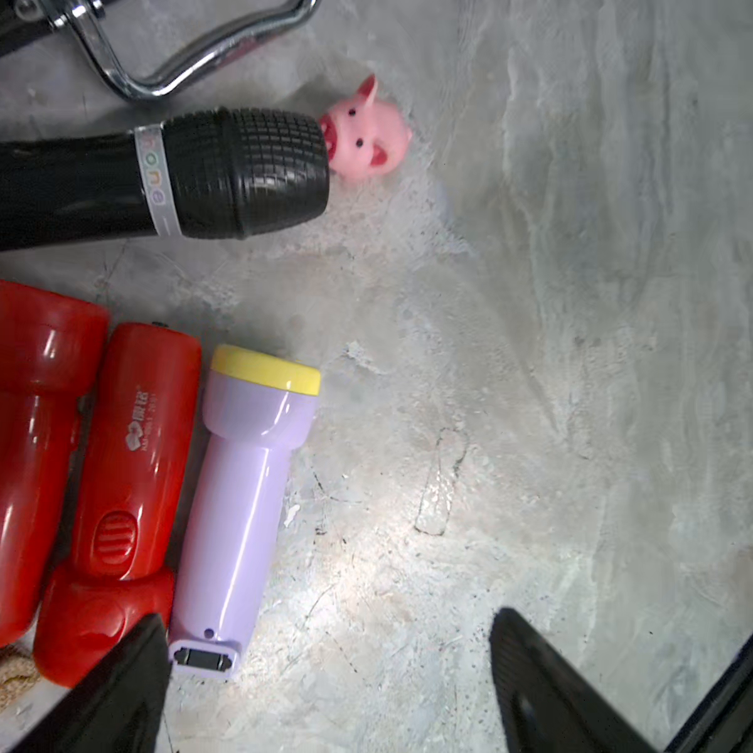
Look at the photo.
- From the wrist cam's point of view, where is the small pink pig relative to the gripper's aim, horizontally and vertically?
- right by 0.016 meters, up by 0.096 meters
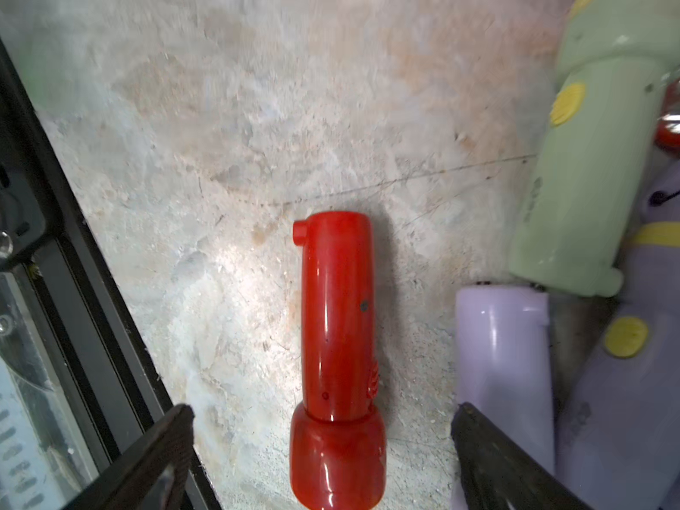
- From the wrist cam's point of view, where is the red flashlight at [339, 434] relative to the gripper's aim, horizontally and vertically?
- right by 0.009 meters, down by 0.031 meters
